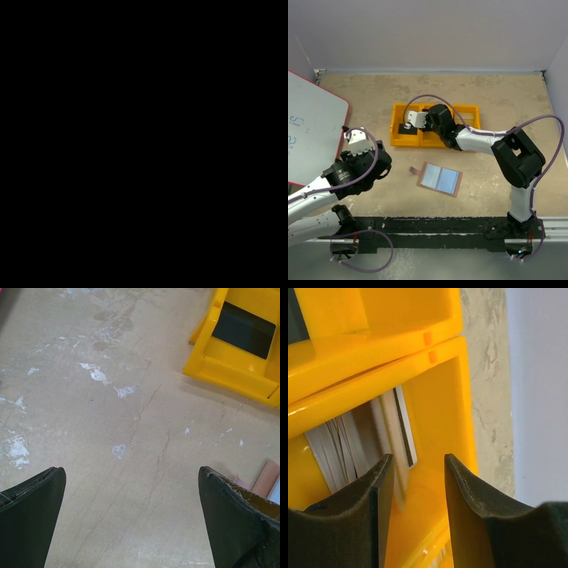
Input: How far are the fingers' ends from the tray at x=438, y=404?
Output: 4.9cm
